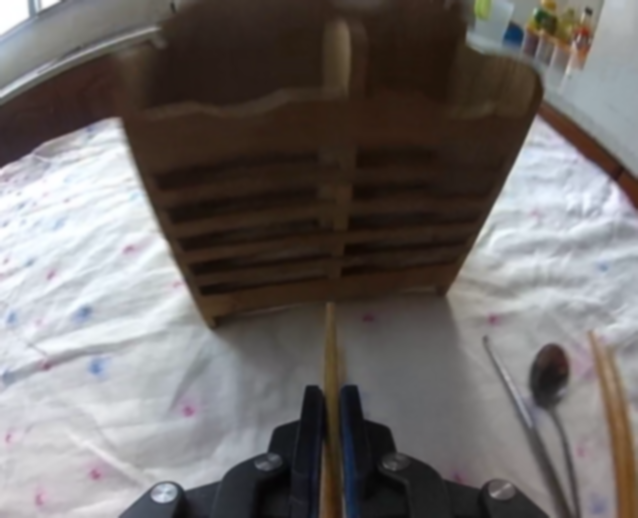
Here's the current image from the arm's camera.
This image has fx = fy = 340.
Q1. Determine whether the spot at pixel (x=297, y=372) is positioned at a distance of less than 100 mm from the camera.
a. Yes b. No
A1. b. No

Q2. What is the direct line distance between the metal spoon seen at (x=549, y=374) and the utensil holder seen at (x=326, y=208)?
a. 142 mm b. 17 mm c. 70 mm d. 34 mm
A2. a. 142 mm

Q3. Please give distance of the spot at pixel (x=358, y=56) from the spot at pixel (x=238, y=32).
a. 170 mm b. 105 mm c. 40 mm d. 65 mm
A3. d. 65 mm

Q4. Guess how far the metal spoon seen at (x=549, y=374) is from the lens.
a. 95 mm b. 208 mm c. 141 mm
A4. c. 141 mm

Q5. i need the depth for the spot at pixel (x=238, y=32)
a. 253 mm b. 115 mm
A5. b. 115 mm

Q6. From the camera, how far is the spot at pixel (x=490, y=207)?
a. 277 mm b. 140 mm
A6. b. 140 mm

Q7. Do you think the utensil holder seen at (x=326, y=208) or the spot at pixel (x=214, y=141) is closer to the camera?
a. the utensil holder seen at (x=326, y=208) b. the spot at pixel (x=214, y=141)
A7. b. the spot at pixel (x=214, y=141)

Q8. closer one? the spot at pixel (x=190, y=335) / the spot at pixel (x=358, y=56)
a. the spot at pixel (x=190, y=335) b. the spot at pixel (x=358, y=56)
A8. b. the spot at pixel (x=358, y=56)

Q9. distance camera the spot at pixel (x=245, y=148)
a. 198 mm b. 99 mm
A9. b. 99 mm

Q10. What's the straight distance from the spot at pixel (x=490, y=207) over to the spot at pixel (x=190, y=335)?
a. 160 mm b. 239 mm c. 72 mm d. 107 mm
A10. a. 160 mm

